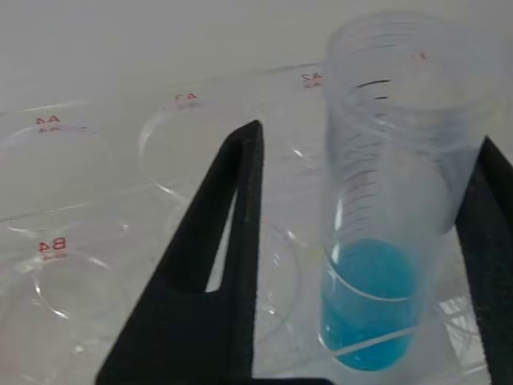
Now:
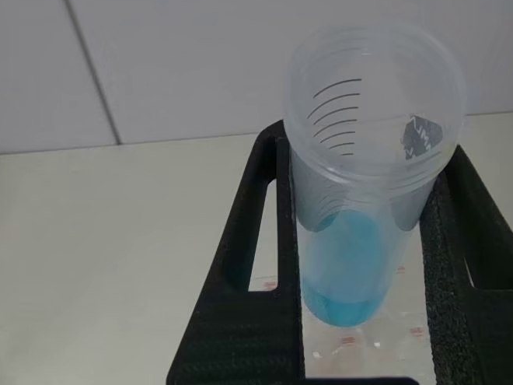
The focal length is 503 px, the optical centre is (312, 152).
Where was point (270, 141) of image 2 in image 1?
on the gripper
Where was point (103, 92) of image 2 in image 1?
out of view
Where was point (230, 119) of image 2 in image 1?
out of view
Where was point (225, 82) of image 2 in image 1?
out of view
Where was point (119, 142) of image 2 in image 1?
out of view
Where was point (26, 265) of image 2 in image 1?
out of view
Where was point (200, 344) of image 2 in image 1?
on the gripper
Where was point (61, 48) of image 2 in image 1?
out of view
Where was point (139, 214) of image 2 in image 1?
out of view
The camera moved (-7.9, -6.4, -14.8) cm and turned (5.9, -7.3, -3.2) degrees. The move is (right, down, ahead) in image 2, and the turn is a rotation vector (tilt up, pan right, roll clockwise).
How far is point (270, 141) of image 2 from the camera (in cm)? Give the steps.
In image 1: it moves with the camera, so can't triangulate
Depth by eye: about 11.9 cm
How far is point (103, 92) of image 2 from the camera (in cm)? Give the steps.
In image 1: out of view, so can't triangulate
Depth by eye: about 38.4 cm
